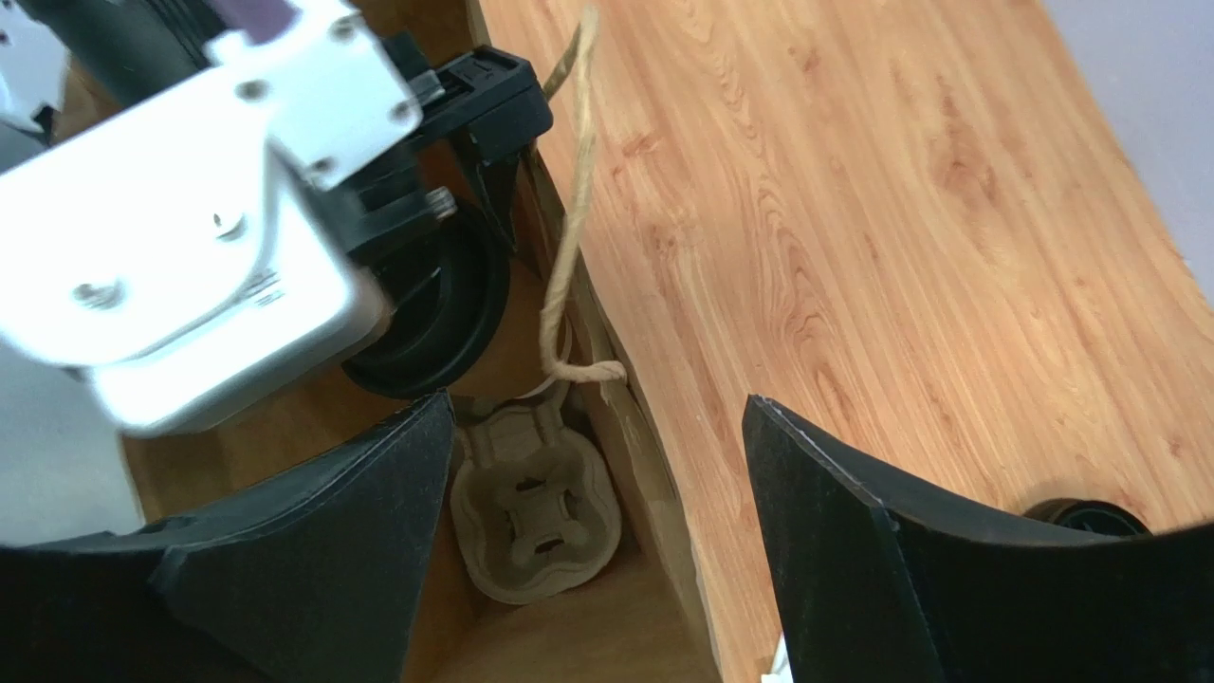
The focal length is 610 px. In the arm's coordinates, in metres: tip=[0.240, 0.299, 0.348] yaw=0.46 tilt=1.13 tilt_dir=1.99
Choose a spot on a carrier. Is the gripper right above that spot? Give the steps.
Carrier: pixel (535, 506)
Going straight down, the gripper lands at: (568, 465)
Error right in the picture ≈ -0.024 m
Error up in the picture ≈ -0.027 m
Picture right, in the arm's axes = (cos(yaw), sin(yaw)) = (cos(0.46), sin(0.46)) = (0.896, 0.444)
Picture up, in the arm's axes = (-sin(yaw), cos(yaw)) = (-0.444, 0.896)
Move = error right · picture right + error up · picture up = -0.024 · (0.896, 0.444) + (-0.027) · (-0.444, 0.896) = (-0.010, -0.035) m
Target = tip + move = (0.240, 0.299) + (-0.010, -0.035) = (0.230, 0.264) m
Distance to move = √((-0.010)² + (-0.035)²) = 0.036 m
Lined up (within 0.02 m)? 0.036 ≥ 0.02, so no
